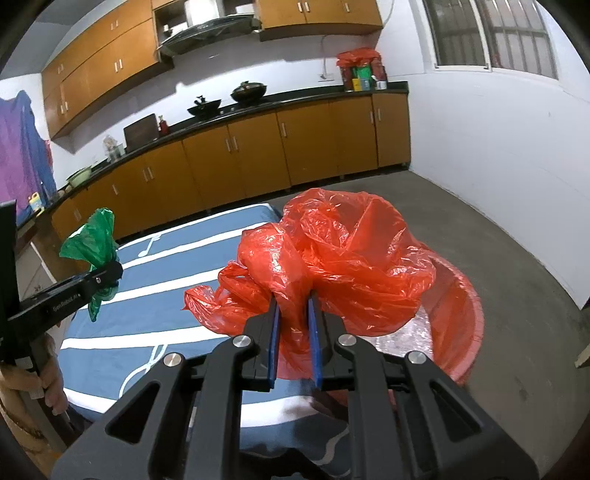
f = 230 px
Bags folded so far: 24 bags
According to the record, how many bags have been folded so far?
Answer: 24 bags.
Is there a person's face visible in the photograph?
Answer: No, none is visible.
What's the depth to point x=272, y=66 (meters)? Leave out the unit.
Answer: 1.73
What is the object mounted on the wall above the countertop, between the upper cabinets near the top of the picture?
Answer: A range hood.
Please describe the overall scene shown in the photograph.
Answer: The scene is a kitchen with brown cabinets, a dark countertop and pale walls, viewed through a wide-angle lens. In the foreground, dark gripper jaws are positioned at a red plastic bag above a blue and white striped surface. Another dark gripper and a hand are visible at the left, near a green plastic bag.
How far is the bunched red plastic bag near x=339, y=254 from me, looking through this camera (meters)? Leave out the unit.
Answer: 0.12
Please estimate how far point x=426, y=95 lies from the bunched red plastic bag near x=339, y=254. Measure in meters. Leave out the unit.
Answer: 1.96
